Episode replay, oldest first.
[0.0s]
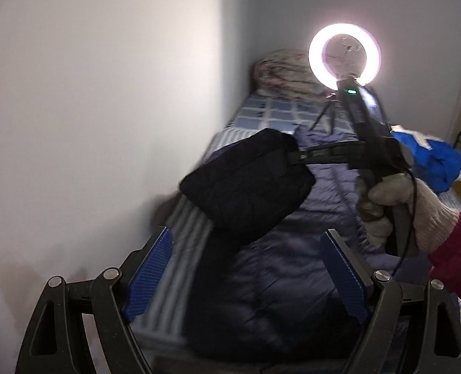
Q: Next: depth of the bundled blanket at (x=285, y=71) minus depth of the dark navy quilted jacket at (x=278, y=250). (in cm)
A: 79.9 centimetres
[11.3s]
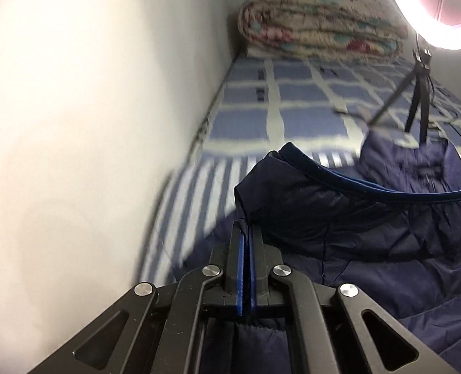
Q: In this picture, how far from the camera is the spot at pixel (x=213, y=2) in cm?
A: 42.9 centimetres
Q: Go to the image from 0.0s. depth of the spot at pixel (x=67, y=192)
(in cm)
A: 21.4 centimetres
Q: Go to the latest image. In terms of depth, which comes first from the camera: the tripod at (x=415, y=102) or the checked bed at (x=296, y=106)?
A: the tripod
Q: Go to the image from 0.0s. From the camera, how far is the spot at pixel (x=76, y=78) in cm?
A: 18.6 centimetres
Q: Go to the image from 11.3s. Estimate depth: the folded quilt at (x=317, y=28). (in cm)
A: 62.3 centimetres
